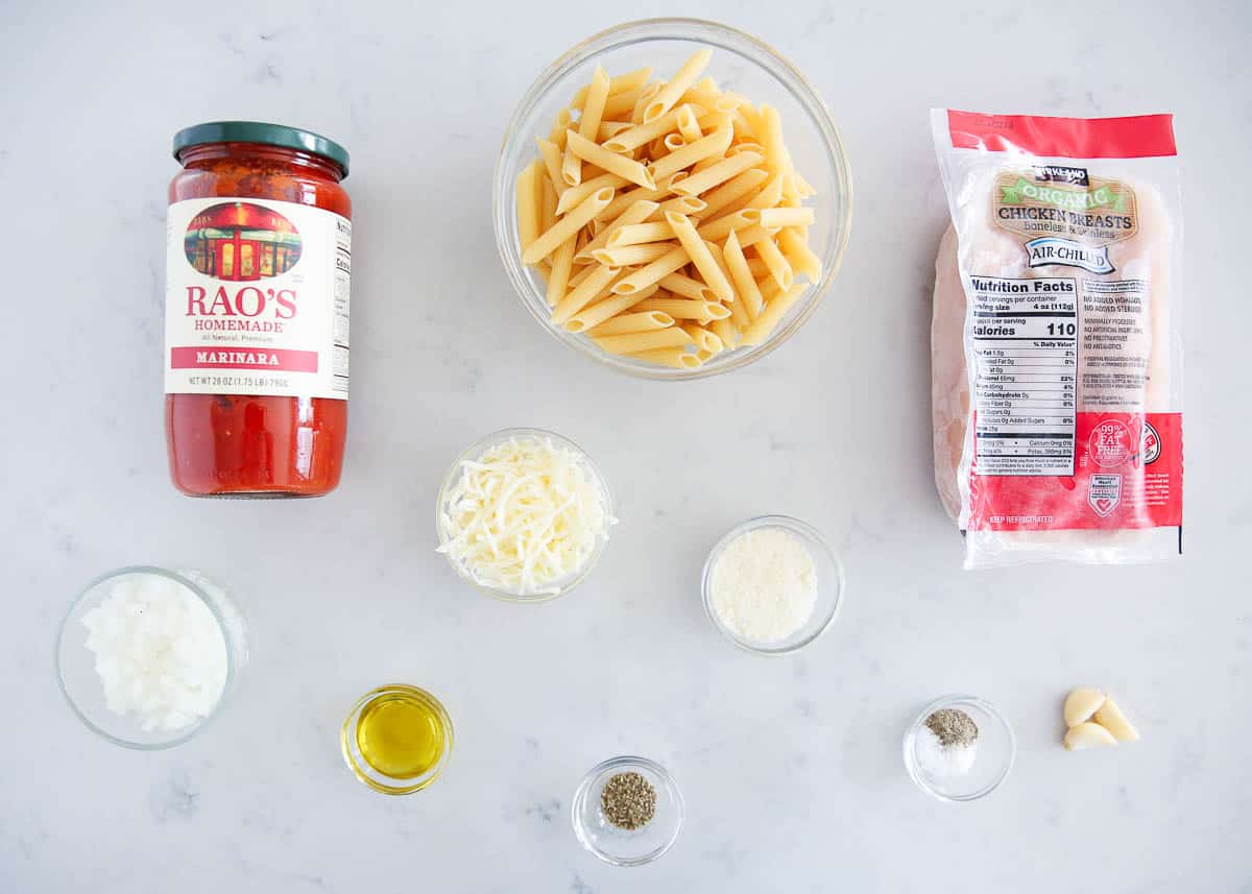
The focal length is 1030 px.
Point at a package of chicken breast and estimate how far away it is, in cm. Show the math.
Pixel: (1059, 338)
Edges: (1052, 120), (1063, 560)
Apparent size = √((1063 - 1052)² + (560 - 120)²) = 440 px
Real size ≈ 22.2 cm
Depth = focal length · real size / apparent size = 1030 · 22.2 / 440 = 52.0 cm
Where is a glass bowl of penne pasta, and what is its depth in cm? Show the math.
Pixel: (672, 199)
Edges: (640, 22), (702, 375)
Apparent size = √((702 - 640)² + (375 - 22)²) = 358 px
Real size ≈ 17.3 cm
Depth = focal length · real size / apparent size = 1030 · 17.3 / 358 = 49.8 cm
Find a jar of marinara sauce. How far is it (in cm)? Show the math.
Pixel: (256, 310)
Edges: (256, 122), (256, 493)
Apparent size = 493 - 122 = 371 px
Real size ≈ 17.4 cm
Depth = focal length · real size / apparent size = 1030 · 17.4 / 371 = 48.3 cm
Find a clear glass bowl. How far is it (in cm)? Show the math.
Pixel: (730, 74)
Edges: (500, 156), (845, 160)
Apparent size = √((845 - 500)² + (160 - 156)²) = 345 px
Real size ≈ 17.7 cm
Depth = focal length · real size / apparent size = 1030 · 17.7 / 345 = 52.8 cm
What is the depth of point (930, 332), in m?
0.557
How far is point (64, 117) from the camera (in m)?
0.553
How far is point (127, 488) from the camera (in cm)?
56.0
